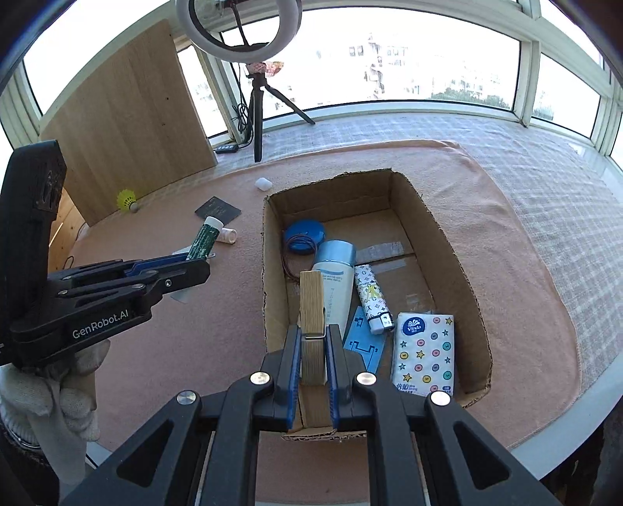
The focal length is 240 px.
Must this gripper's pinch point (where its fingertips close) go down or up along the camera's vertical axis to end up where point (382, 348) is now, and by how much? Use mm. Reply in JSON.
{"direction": "down", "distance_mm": 36}

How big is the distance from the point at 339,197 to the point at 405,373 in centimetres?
21.5

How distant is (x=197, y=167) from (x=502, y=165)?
2.219ft

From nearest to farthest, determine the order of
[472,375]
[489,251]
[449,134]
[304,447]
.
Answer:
[472,375] < [304,447] < [489,251] < [449,134]

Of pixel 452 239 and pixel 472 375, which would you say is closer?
pixel 472 375

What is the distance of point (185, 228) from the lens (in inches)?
14.98

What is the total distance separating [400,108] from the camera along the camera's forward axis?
49.4 centimetres

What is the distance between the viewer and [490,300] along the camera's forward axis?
21.6 centimetres

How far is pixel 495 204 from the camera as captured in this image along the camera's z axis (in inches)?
11.07

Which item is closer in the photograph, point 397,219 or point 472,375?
point 472,375

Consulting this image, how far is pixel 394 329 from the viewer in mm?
210

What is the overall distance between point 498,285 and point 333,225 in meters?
0.225

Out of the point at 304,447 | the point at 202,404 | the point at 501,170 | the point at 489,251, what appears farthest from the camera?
the point at 501,170

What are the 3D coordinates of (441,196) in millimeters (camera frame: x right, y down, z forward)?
(193, -110, 311)

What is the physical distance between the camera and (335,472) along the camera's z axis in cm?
15.9

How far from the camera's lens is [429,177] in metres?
0.339

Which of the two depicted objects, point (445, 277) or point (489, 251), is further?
point (489, 251)

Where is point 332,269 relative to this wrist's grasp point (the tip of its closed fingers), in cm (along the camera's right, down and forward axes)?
(1.9, -3.7, 10.6)

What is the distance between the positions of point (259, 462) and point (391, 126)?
2.082ft

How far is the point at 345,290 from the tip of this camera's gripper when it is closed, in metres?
0.101

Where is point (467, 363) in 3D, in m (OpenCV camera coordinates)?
(0.134, 0.081, 0.165)

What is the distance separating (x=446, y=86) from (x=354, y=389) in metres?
0.763

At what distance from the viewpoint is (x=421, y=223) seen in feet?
0.775

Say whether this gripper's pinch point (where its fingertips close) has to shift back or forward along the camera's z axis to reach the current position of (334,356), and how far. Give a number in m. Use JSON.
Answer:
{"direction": "back", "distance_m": 0.040}

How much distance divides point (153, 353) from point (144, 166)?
0.472m

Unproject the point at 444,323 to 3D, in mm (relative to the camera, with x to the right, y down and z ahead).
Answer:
(115, 46, 182)

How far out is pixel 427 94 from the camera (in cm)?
47.8
